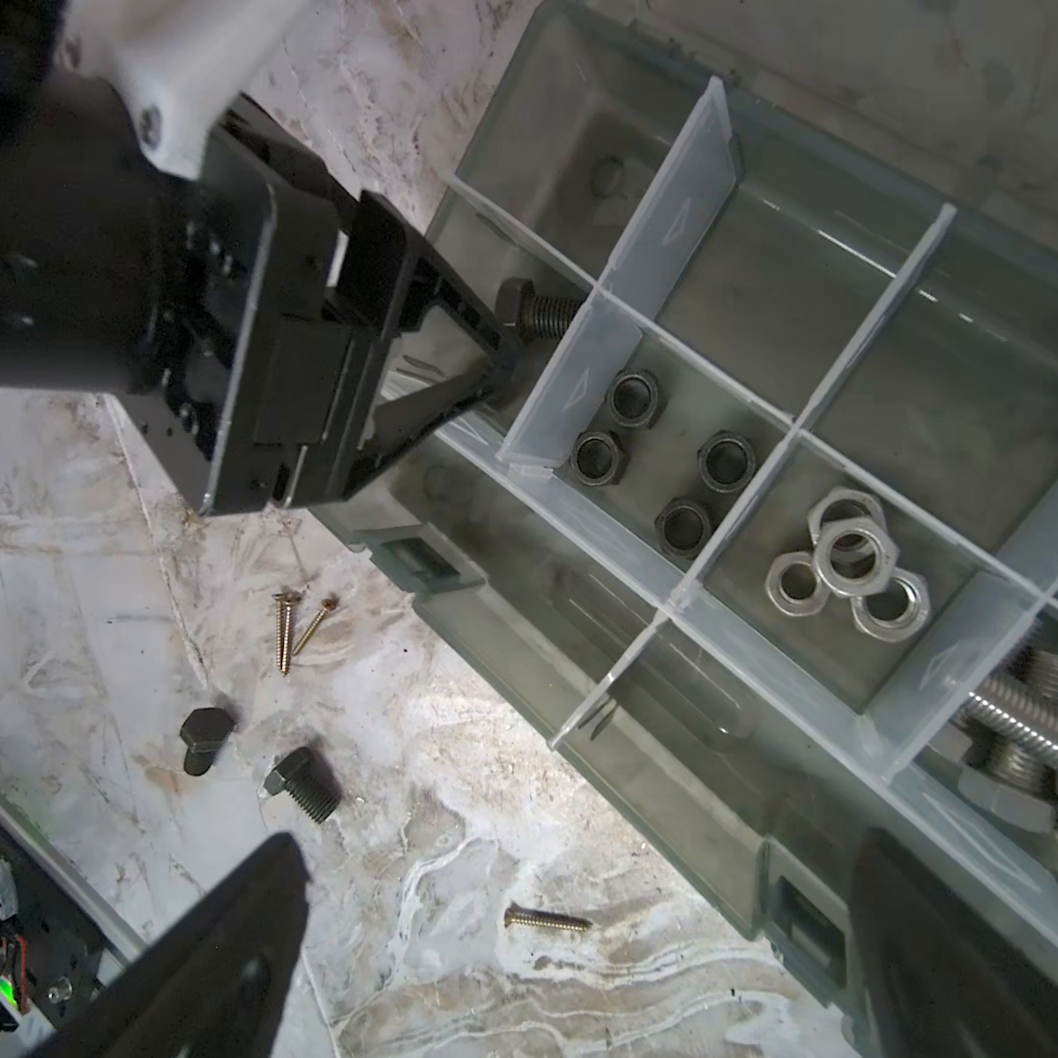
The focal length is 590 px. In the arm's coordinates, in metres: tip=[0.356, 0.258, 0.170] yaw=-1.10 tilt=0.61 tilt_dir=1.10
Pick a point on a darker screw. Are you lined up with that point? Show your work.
Darker screw: pixel (288, 777)
Where the gripper would land if lowered straight down: (720, 669)
Gap right in the picture ≈ -0.205 m
Gap up in the picture ≈ -0.062 m
Picture right, in the arm's axes = (cos(yaw), sin(yaw)) = (cos(-1.10), sin(-1.10)) = (0.454, -0.891)
Picture up, in the arm's axes = (-sin(yaw), cos(yaw)) = (0.891, 0.454)
Move = gap right × picture right + gap up × picture up = -0.205 × (0.454, -0.891) + (-0.062) × (0.891, 0.454) = (-0.148, 0.155) m
Target = tip + move = (0.356, 0.258) + (-0.148, 0.155) = (0.208, 0.413) m
Length of the move = √((-0.148)² + 0.155²) = 0.214 m
Lined up (within 0.02 m)? 0.214 ≥ 0.02, so no
